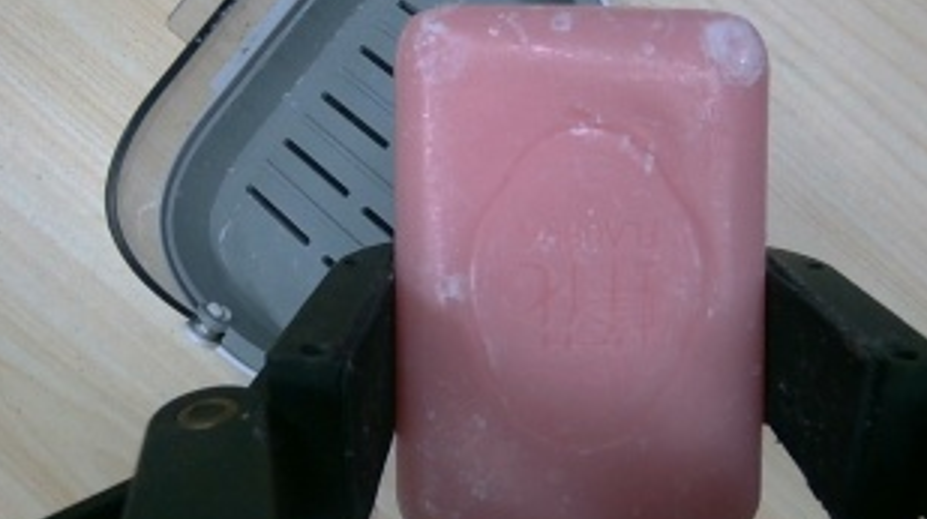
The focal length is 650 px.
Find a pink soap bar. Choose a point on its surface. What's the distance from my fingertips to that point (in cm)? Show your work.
Where the fingertips would meet: at (569, 289), depth ≈ 11.2 cm
Pink soap bar: at (583, 109), depth ≈ 8.2 cm
Ahead = object depth − fingertip depth = 8.2 − 11.2 = -3.0 cm
Right of the fingertips ≈ -0.1 cm
Down from the fingertips ≈ -2.4 cm
Straight-line distance = √(ahead² + right² + down²) = √((-3.0)² + (-0.1)² + (-2.4)²) = 3.8 cm
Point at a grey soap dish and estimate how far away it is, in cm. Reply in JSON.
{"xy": [250, 199], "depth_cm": 18.3}
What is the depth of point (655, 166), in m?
0.082
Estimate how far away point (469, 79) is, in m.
0.082
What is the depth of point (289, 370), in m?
0.068
